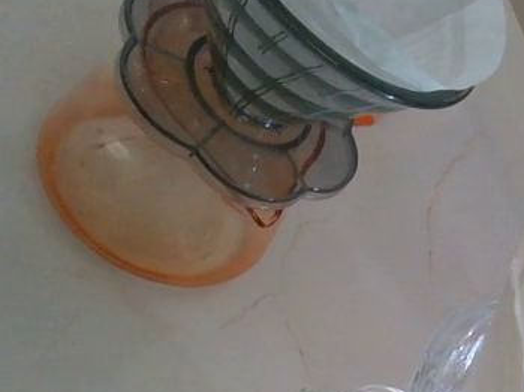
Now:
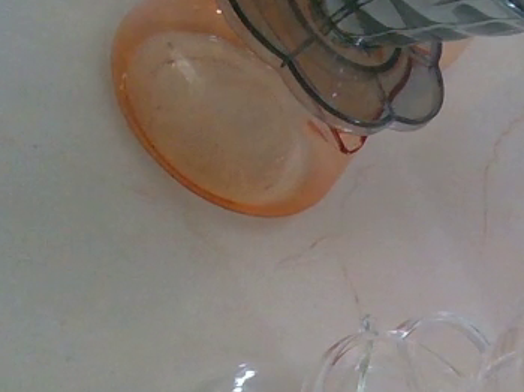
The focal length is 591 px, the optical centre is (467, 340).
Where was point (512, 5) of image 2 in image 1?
[386, 94]
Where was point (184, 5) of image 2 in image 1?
[109, 91]
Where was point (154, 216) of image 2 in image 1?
[91, 298]
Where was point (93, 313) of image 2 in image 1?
out of view
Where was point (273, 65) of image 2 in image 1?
[181, 155]
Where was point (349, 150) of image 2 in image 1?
[266, 224]
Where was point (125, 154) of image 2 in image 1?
[57, 242]
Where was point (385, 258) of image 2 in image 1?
[329, 309]
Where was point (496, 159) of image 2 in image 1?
[438, 198]
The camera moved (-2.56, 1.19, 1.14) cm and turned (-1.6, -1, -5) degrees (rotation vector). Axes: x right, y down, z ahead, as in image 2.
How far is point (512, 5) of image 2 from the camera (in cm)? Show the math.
Same point in image 1: (386, 94)
Lens distortion: small
Corrected for the turn = (386, 94) rotated by (1.6, 1, 5) degrees = (418, 69)
Disparity in x = 418 - 512 = -94 px
Pixels from centre = 418 - 467 = -49 px
Depth = (focal length * move right - pixels from centre * move ahead) / disparity = (591 * (-2.56) - (-49) * 1.14) / (-94) = (-1512.96 - (-55.86)) / (-94) = -1457.1 / (-94) = 15.5 cm
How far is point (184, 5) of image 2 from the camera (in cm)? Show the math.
Same point in image 1: (109, 91)
Lens distortion: too large to triangulate
Depth by eye ~ 26.5 cm
